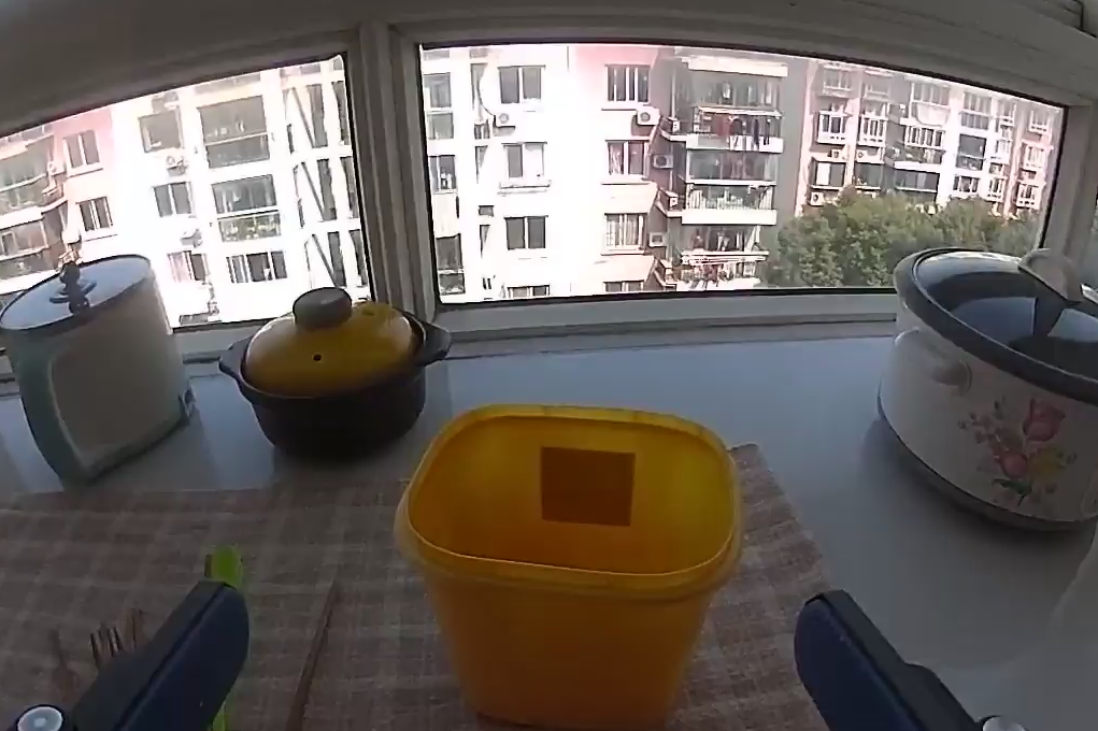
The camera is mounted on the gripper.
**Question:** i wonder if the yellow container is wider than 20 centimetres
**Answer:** No

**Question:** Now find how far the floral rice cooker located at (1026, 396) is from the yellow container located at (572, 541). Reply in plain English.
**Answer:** The distance is about 32.5 centimetres.

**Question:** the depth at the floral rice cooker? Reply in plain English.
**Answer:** Maybe 35.2 centimetres.

